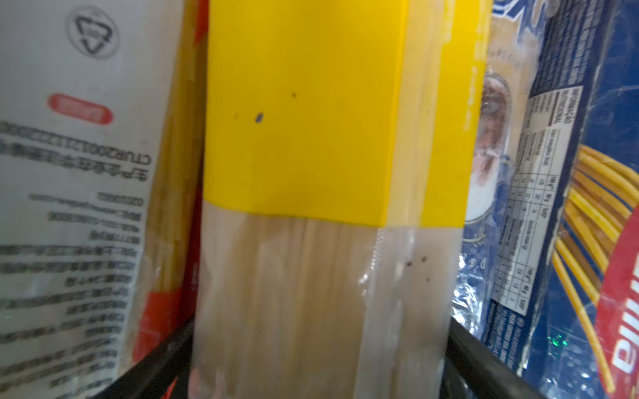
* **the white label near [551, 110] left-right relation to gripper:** right
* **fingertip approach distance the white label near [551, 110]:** 46mm
